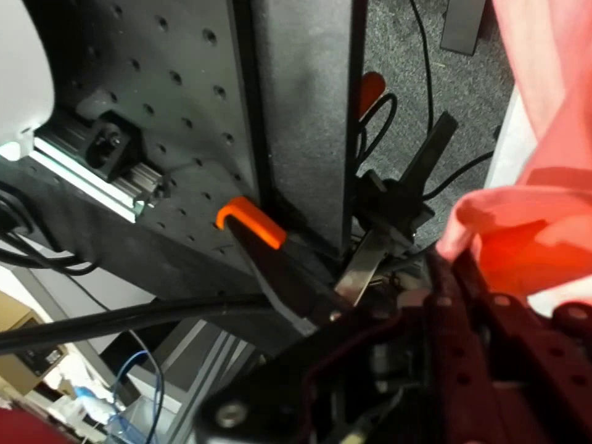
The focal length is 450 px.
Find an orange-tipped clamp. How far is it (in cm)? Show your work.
Pixel: (253, 222)
Edges: (221, 209), (285, 232)
Size in pixels = sqrt((285 - 221)**2 + (232 - 209)**2) = 68 px
Real size ~ 3.7 cm
Depth = focal length * real size / size in pixels = 450 * 3.7 / 68 = 24.5 cm
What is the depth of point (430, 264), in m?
0.155
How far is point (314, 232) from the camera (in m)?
0.264
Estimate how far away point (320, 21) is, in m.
0.175
